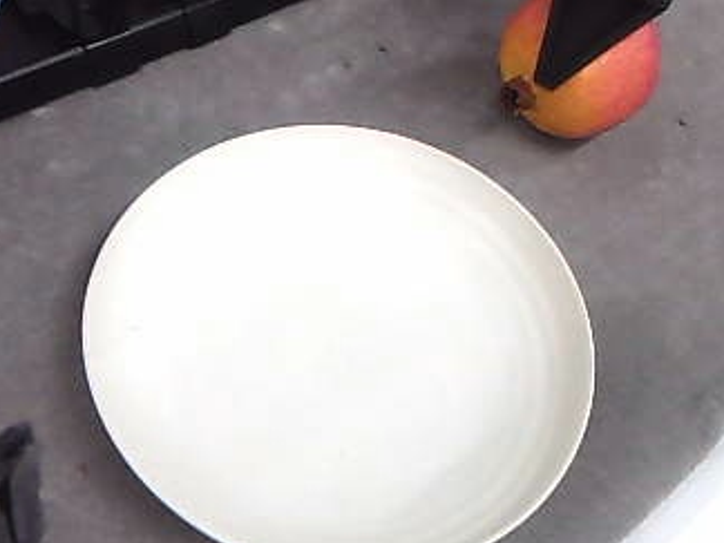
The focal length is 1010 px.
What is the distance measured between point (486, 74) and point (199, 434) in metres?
0.26

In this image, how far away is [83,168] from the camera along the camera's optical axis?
462 millimetres

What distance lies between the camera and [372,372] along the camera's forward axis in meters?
0.42

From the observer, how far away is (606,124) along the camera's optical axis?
0.49 m

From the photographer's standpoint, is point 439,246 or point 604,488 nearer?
point 604,488

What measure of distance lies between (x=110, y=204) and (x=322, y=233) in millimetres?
93

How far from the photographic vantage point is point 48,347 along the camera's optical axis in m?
0.41

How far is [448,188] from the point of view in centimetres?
47.0

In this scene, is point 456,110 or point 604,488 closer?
point 604,488

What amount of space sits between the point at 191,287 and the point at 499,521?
6.16 inches

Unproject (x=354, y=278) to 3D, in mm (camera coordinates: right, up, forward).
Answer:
(-3, -3, 447)

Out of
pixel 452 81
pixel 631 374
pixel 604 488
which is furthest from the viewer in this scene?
pixel 452 81

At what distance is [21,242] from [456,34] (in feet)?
0.84

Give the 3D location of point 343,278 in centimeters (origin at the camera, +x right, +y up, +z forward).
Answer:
(-0.8, -0.3, 44.7)

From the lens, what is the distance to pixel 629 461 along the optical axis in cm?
42.4

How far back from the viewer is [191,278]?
430mm

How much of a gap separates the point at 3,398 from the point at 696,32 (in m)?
0.43

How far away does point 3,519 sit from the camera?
10.9 cm

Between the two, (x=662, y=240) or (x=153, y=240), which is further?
(x=662, y=240)

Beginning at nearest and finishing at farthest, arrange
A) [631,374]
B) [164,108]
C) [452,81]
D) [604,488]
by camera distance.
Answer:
[604,488], [631,374], [164,108], [452,81]

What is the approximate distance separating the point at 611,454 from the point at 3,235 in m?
0.27

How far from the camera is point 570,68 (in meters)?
0.46

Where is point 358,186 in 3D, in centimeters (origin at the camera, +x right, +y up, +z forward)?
(-0.2, 3.9, 46.8)
